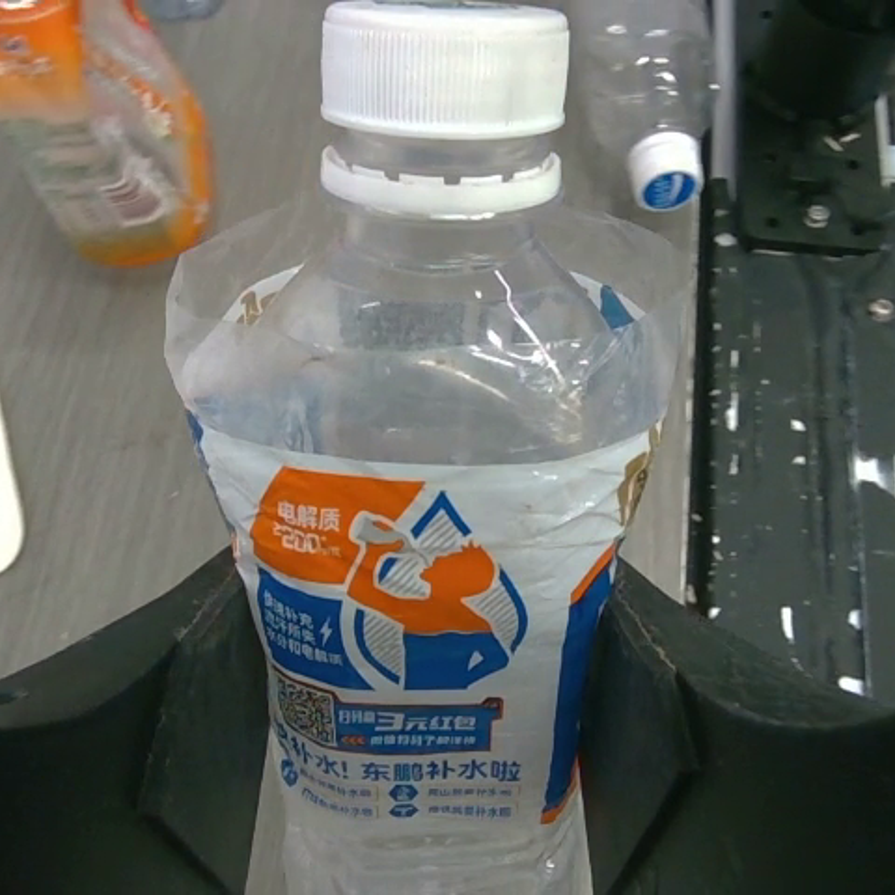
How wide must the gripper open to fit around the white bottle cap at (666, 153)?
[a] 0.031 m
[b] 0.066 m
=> [a]
